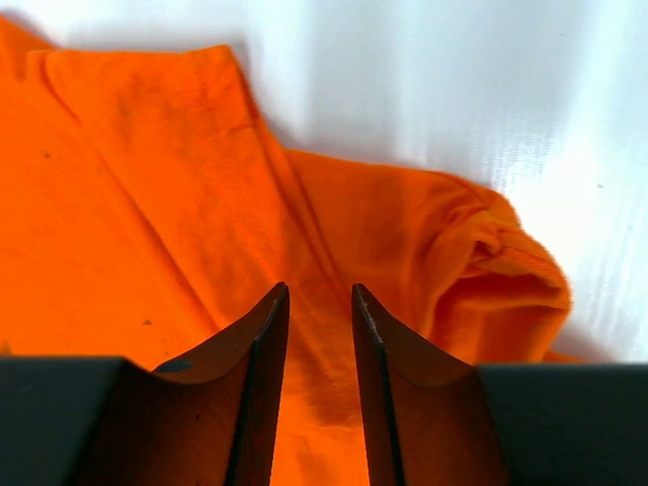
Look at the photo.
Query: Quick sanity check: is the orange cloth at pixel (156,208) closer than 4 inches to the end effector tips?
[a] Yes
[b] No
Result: a
